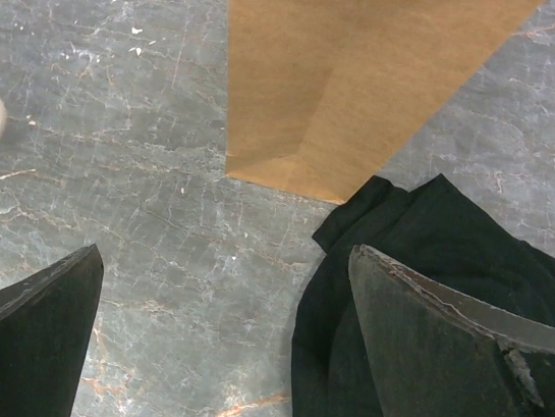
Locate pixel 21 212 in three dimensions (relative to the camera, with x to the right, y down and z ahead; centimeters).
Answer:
(-23.4, 0.4, 37.9)

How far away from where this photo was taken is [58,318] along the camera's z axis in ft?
0.348

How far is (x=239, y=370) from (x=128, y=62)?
12.51 inches

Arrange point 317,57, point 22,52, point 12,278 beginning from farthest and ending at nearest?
point 22,52 → point 12,278 → point 317,57

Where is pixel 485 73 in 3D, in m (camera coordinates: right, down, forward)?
(0.222, -0.145, 0.499)

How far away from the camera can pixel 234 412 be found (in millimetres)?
365

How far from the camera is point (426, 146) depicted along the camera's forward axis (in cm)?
46.3

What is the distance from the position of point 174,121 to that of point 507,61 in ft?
1.211

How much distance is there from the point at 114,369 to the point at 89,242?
0.113 metres

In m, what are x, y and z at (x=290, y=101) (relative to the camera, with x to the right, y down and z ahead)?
(0.008, -0.067, 0.280)

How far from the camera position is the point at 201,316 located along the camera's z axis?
0.381 metres

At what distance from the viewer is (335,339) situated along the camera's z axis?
349 mm

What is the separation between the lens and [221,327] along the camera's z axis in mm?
382

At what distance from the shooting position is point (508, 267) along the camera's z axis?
37.6 cm

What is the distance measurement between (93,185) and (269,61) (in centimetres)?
23.7

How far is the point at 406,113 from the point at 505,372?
0.209 meters

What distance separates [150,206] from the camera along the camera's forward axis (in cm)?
40.0

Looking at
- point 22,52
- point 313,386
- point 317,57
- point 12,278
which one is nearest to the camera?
point 317,57

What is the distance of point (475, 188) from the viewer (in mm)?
459

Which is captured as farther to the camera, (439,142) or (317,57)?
(439,142)

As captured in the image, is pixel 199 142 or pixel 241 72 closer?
pixel 241 72

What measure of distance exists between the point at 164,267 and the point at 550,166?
0.402 metres

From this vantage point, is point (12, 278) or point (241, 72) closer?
point (241, 72)
